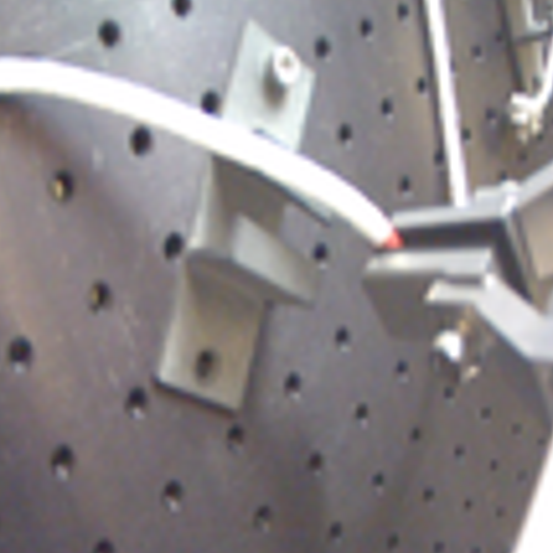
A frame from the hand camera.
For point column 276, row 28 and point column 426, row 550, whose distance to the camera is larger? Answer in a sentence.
Point column 426, row 550 is deeper.

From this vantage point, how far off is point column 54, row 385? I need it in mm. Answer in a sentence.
It's roughly 132 mm from the lens.

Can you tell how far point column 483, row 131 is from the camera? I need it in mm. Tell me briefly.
248 mm from the camera.

